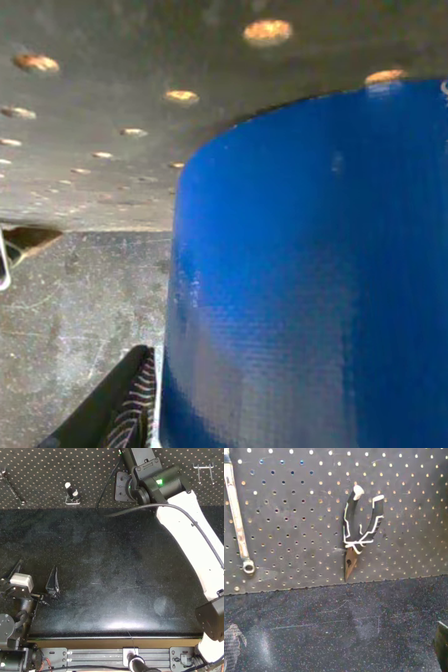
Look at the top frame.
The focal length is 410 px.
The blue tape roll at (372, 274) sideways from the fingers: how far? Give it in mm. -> Roughly 21 millimetres right for the blue tape roll at (372, 274).
